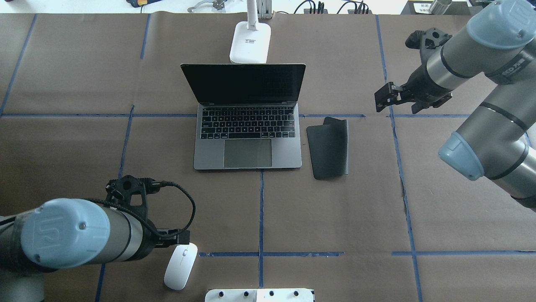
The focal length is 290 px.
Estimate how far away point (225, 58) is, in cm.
97.3
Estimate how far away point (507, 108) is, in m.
0.43
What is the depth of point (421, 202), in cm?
80.7
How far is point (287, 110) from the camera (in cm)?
89.3
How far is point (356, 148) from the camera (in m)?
0.86
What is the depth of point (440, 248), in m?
0.76
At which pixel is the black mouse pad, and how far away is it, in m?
(328, 141), 0.862 m
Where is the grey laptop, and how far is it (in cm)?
(247, 117), 89.0 cm
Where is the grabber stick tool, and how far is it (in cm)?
(218, 4), 116.9 cm
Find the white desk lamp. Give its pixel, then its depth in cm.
(250, 43), 96.6 cm
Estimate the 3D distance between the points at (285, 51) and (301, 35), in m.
0.09
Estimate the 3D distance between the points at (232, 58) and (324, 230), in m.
0.61
